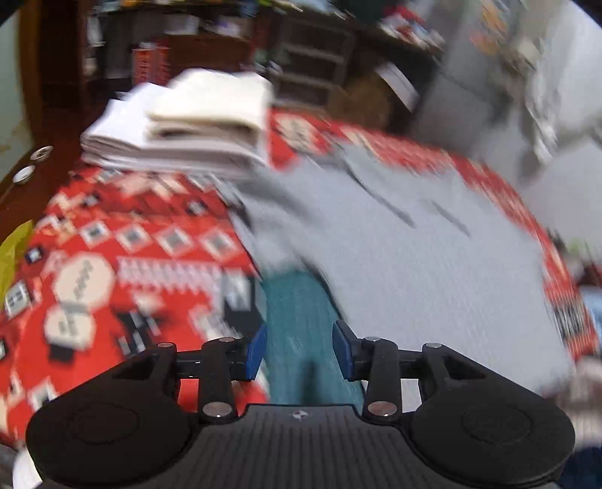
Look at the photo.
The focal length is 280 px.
- What is the depth value of the spot at pixel (111, 87)? [centimetres]
= 156.6
- What's the camera-distance offset of the spot at pixel (317, 44) beyond the spot at pixel (187, 302)? [centimetres]
= 128.1
- Please tell me the depth of the spot at pixel (374, 388) as seen from the camera. [centimetres]
= 7.2
- am i right that the spot at pixel (252, 179) is further from camera than the spot at pixel (144, 365)
= yes
- What's the depth of the spot at pixel (260, 233) in this frame? [centimetres]
= 27.4
- How far do you reckon the spot at pixel (317, 44) is from the spot at pixel (252, 179)? [centimetres]
= 183.2
- Taking depth into account, what's the distance between the spot at pixel (111, 87) and the spot at pixel (144, 365)? [centimetres]
= 258.5
